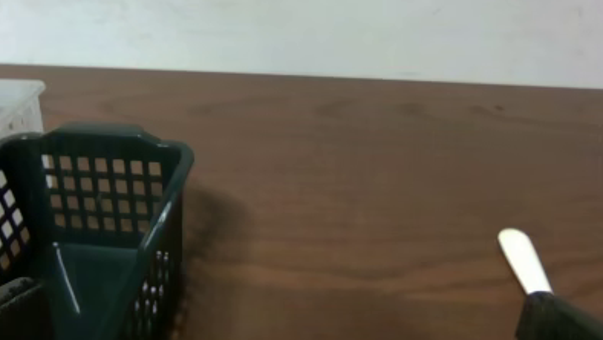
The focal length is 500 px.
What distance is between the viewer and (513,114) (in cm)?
54.1

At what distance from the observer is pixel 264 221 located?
38.5 cm

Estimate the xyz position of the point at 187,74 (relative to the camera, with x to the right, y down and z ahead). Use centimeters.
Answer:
(-14.4, -12.1, 61.5)

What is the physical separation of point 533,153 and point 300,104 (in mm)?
239

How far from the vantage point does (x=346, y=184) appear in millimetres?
426

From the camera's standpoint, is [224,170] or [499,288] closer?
[499,288]

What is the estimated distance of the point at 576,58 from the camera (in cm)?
58.0

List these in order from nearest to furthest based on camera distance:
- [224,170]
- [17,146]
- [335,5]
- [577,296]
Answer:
[17,146] < [577,296] < [224,170] < [335,5]

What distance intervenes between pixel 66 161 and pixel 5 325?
27.6 centimetres

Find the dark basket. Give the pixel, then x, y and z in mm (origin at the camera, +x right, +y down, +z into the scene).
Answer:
(109, 251), at (-135, 57, 345)

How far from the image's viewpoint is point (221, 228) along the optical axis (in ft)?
1.231

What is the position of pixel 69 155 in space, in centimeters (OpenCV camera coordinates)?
(-15.0, -0.9, 31.4)

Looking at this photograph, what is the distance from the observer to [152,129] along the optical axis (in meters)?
0.498

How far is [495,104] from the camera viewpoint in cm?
55.8

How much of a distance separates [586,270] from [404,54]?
0.321 meters

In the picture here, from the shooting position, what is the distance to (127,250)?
0.347 metres

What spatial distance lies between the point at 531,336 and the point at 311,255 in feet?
0.873

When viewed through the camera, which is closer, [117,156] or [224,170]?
[117,156]
